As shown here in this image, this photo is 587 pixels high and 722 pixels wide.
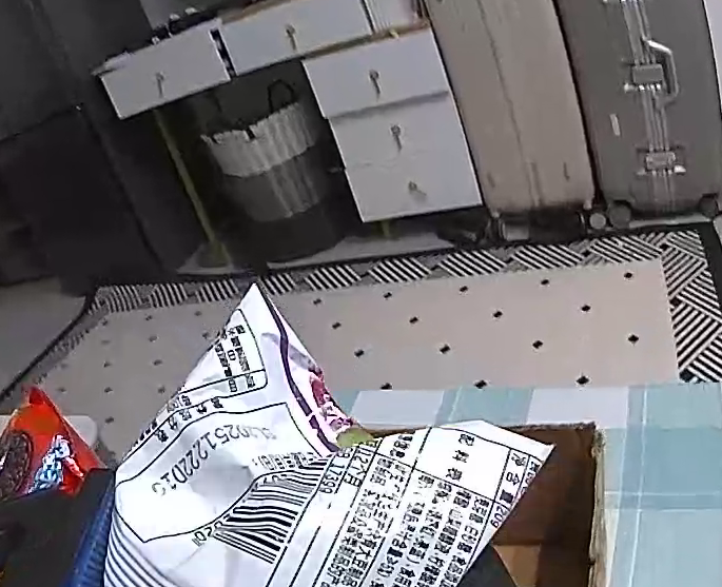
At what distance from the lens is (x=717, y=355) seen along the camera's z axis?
3.925ft

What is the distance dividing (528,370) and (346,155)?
0.977m

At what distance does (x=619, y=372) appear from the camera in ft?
4.182

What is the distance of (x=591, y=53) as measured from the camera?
62.24 inches

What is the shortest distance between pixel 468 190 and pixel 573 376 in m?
0.821

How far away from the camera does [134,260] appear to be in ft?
8.383

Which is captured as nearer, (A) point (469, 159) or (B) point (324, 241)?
(A) point (469, 159)

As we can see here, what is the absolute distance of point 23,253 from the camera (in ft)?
9.551

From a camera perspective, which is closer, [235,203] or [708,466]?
[708,466]

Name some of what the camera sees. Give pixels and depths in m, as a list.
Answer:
- white-and-purple snack bag (309,547): 0.086 m

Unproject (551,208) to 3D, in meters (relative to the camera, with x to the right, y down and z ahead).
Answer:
(0.580, -0.257, 1.889)

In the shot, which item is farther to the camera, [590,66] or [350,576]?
[590,66]

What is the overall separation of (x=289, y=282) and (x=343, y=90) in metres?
0.670

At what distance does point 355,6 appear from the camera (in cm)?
174.1

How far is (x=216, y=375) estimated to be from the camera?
0.111m

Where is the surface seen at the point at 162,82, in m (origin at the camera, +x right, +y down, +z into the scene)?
(-0.650, -0.725, 2.043)

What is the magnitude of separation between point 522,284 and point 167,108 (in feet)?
4.732

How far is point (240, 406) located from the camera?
0.107 meters
